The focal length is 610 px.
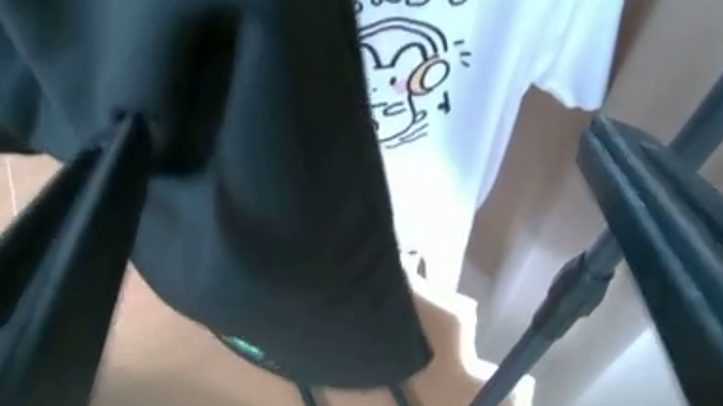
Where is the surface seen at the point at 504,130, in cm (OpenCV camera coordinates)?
(16.8, -8.8, 73.8)

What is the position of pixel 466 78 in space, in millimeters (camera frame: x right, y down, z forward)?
(121, -147, 715)

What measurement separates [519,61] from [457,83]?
0.084 m

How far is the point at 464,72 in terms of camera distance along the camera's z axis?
709mm

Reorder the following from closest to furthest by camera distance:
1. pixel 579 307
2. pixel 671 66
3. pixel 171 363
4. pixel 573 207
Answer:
pixel 579 307, pixel 671 66, pixel 573 207, pixel 171 363

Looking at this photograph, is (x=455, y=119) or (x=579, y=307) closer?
(x=579, y=307)

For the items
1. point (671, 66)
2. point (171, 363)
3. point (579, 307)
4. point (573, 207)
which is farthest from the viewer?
point (171, 363)

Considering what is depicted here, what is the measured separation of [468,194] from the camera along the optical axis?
81.8cm

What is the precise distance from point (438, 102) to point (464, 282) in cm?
45.1

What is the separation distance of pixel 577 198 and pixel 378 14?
1.210ft

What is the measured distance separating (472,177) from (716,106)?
0.493 metres

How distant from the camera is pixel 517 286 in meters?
1.011

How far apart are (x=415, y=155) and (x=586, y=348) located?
383 millimetres

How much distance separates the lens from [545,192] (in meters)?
0.845

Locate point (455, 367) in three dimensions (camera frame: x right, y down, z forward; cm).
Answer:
(18.3, 32.3, 125.7)

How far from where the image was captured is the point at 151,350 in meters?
1.215

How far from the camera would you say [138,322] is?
1246 mm

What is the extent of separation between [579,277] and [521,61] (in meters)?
0.300

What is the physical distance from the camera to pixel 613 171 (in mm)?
137

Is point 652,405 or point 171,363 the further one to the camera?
point 171,363

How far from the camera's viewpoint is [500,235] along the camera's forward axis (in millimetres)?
962

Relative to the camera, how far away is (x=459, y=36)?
665 mm
